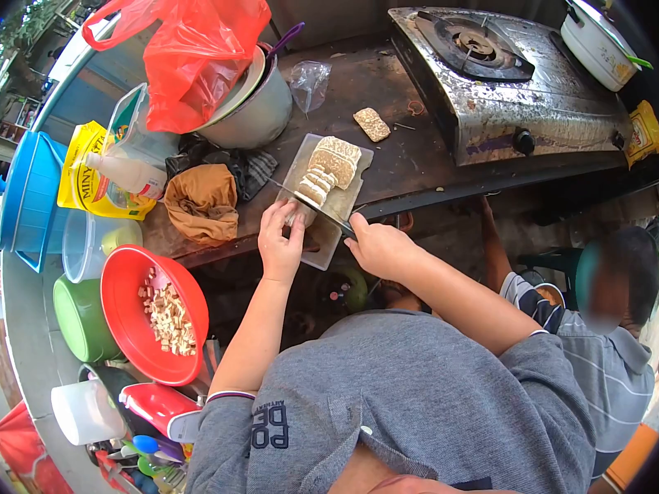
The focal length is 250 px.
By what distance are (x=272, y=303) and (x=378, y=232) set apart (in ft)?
0.613

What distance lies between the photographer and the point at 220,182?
425 millimetres

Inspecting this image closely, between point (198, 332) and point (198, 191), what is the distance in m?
0.264

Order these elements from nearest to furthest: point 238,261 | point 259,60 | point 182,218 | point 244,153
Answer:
1. point 259,60
2. point 182,218
3. point 244,153
4. point 238,261

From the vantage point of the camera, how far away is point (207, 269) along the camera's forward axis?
1017 millimetres

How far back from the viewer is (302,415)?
195mm

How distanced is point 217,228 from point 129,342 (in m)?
0.413

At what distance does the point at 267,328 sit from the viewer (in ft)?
1.168

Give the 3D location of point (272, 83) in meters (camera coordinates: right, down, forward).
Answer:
(-0.101, -0.300, 0.385)

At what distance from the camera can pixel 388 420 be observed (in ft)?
0.533

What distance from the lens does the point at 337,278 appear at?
107.8 centimetres

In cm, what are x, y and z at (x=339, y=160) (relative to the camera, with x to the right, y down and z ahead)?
(1.7, -15.0, 42.3)

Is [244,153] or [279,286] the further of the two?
[244,153]

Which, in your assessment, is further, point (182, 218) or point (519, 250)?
point (519, 250)

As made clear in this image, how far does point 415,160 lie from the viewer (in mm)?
430

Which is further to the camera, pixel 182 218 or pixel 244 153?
pixel 244 153

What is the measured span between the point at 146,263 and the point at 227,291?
63.6 centimetres

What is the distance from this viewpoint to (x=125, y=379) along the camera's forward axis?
480 millimetres

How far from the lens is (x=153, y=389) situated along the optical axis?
41.1cm

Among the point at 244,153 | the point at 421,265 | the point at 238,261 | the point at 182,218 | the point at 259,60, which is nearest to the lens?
the point at 421,265

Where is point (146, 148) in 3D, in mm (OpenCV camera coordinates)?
(-396, -220, 415)

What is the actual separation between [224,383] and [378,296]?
1.002 m

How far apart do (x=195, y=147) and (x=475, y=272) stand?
1311mm
